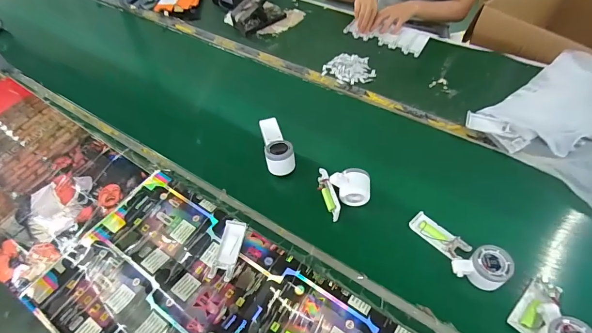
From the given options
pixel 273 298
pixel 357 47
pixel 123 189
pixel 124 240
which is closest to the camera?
pixel 273 298

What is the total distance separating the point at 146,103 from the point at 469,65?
1168 millimetres

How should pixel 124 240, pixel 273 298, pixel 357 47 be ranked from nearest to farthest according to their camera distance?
pixel 273 298 < pixel 124 240 < pixel 357 47

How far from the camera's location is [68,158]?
31.04 inches

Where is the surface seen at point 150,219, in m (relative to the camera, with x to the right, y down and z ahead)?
(-0.283, 0.104, 0.686)

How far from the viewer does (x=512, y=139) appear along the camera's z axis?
2.435 feet

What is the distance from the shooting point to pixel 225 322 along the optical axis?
0.560 metres

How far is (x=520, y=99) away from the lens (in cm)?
82.9

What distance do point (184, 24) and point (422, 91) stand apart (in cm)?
76.6

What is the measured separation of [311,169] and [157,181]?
32.2cm

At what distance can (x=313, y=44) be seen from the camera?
102.8 cm

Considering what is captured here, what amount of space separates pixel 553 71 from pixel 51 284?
3.786ft

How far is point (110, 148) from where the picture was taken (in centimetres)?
79.8

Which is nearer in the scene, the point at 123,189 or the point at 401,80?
the point at 123,189

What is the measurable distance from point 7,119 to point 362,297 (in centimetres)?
94.2

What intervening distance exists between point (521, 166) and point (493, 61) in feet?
1.150

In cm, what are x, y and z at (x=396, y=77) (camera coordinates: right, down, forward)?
(25.9, -22.9, 91.2)

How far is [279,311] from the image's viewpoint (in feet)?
1.856

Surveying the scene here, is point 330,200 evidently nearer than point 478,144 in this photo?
Yes

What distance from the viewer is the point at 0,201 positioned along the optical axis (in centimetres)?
75.1

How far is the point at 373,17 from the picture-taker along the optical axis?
1.014 metres

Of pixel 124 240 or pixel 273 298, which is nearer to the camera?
pixel 273 298

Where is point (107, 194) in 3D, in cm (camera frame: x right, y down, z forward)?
(-38.7, 5.7, 72.5)
